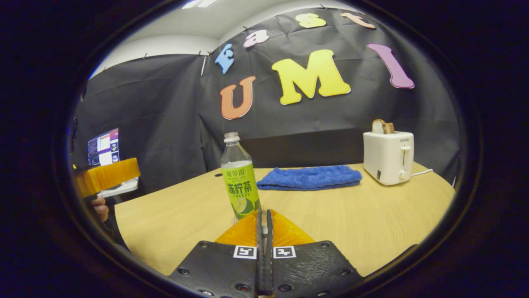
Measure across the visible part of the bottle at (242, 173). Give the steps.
Actual span ≈ 5.2 cm
Opposite edges: (223, 178), (253, 171)
Span in pixels = √((253 - 223)² + (178 - 171)²) = 31 px
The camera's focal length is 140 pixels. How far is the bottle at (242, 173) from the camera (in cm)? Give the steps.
Depth = focal length · actual span / span in pixels = 140 · 5.2 / 31 = 23.5 cm
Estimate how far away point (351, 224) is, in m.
0.18
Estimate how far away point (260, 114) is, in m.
0.69
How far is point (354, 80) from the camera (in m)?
0.35
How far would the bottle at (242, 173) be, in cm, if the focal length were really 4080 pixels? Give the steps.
Depth = focal length · actual span / span in pixels = 4080 · 5.2 / 31 = 684.4 cm
